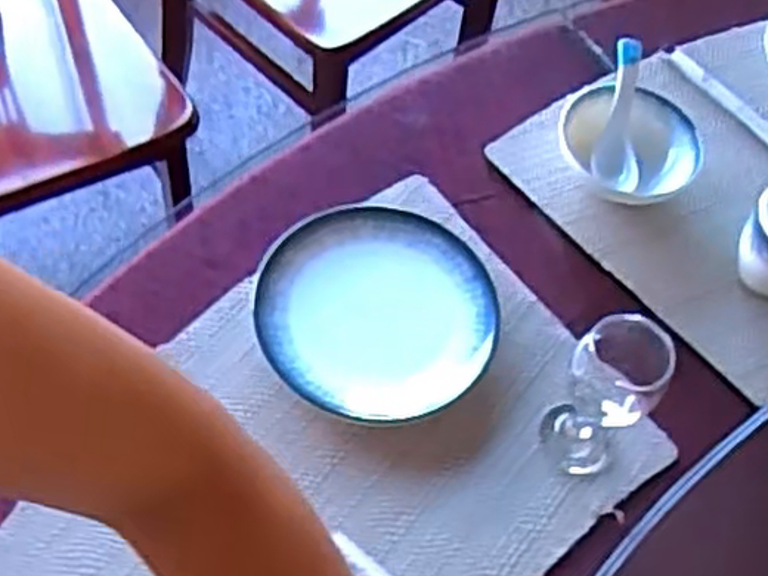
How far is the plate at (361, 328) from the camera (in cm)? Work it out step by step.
Endpoints: (252, 319), (501, 319)
Real size ~ 18.4 cm
Size in the image = 501 - 252 = 249 px
Focal length ~ 980 px
Distance from the camera = focal length * real size / size in the image = 980 * 18.4 / 249 = 72.4 cm
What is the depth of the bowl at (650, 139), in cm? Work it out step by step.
Endpoints: (559, 144), (701, 144)
Real size ~ 11.8 cm
Size in the image = 701 - 559 = 142 px
Distance from the camera = focal length * real size / size in the image = 980 * 11.8 / 142 = 81.4 cm
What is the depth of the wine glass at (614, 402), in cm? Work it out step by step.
Endpoints: (658, 325), (550, 455)
Real size ~ 11.0 cm
Size in the image = sqrt((658 - 550)**2 + (455 - 325)**2) = 169 px
Distance from the camera = focal length * real size / size in the image = 980 * 11.0 / 169 = 63.8 cm
